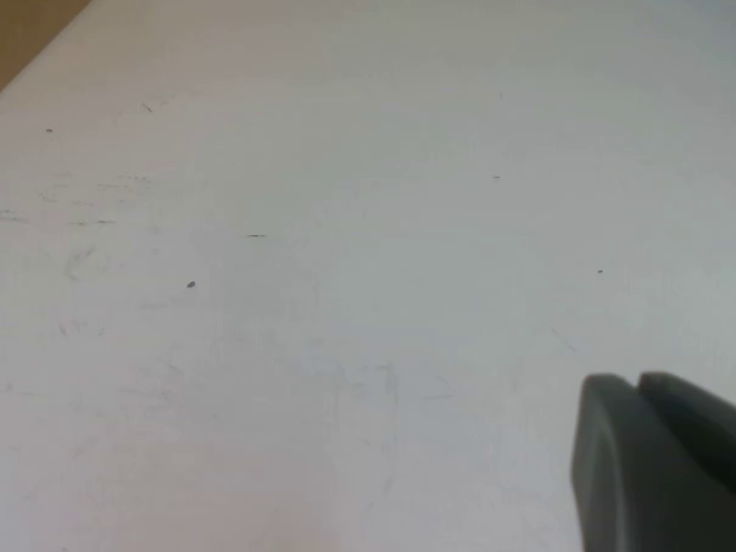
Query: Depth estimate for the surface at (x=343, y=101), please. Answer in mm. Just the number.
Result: 487
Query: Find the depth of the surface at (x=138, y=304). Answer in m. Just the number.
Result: 0.331
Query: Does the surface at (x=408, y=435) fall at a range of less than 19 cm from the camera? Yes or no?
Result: No.
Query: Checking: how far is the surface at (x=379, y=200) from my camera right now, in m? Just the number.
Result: 0.397
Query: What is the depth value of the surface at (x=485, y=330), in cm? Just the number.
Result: 32.0
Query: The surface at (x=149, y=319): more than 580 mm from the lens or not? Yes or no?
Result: No.
